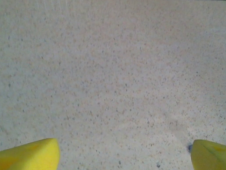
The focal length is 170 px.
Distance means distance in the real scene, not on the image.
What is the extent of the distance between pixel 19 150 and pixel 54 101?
0.240m

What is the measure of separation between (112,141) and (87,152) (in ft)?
0.144

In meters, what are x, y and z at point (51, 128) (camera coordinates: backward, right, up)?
(-0.288, -0.101, -0.071)

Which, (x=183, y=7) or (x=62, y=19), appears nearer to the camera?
(x=62, y=19)

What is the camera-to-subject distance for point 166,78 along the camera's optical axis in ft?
1.178

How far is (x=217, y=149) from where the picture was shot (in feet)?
0.254

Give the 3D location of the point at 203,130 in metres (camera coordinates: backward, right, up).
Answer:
(-0.314, 0.171, -0.086)

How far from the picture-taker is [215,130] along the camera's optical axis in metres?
0.316

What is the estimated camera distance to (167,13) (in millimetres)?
458

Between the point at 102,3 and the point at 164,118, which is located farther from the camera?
the point at 102,3

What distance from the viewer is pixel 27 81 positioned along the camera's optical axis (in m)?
0.322

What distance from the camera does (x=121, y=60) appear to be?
1.206ft

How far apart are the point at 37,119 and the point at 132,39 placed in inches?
10.20

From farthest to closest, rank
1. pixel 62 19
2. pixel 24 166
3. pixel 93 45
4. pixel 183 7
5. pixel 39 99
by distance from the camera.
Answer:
pixel 183 7 → pixel 62 19 → pixel 93 45 → pixel 39 99 → pixel 24 166

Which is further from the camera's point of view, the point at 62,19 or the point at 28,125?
the point at 62,19

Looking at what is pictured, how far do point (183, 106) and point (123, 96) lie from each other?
4.78 inches

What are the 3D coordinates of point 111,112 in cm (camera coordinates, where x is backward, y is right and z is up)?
(-31.1, -0.3, -5.0)

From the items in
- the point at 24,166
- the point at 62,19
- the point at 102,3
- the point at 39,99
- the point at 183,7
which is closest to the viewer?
the point at 24,166

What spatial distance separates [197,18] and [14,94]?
1.580 feet

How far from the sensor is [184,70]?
0.375 metres

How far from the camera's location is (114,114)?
310 mm

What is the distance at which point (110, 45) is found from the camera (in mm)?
382

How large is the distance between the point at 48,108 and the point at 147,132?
0.582ft
